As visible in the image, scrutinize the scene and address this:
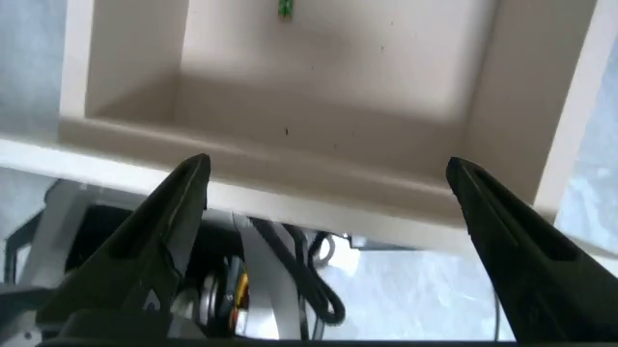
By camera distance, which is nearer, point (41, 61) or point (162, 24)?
point (162, 24)

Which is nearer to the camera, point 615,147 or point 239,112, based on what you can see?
point 239,112

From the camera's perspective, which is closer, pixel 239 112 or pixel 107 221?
pixel 239 112

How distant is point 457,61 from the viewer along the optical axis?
34.7cm

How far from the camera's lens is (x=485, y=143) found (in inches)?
11.94

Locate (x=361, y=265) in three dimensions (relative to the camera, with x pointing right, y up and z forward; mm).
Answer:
(126, -222, 746)

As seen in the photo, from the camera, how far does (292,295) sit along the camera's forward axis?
0.537m

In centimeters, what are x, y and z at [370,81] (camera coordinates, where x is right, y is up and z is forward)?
(7.0, 10.3, 35.5)

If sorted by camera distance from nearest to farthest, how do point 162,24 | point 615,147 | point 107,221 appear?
point 162,24
point 107,221
point 615,147

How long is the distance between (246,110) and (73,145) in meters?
0.180

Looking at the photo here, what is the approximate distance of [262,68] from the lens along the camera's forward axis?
0.357m

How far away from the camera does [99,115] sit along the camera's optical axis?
23.6 cm

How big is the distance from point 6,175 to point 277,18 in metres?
0.827

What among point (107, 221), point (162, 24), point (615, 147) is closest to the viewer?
point (162, 24)

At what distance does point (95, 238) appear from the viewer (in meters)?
0.509

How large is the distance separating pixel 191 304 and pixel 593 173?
0.864m

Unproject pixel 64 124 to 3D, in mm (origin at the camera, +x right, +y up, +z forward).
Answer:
(-173, 34, 221)

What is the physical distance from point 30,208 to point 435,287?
39.05 inches

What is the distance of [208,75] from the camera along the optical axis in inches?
14.15

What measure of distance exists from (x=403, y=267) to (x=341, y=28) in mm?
582

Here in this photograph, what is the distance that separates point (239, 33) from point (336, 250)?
0.534m

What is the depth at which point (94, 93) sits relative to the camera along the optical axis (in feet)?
0.744

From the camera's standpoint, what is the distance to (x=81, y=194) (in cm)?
50.6
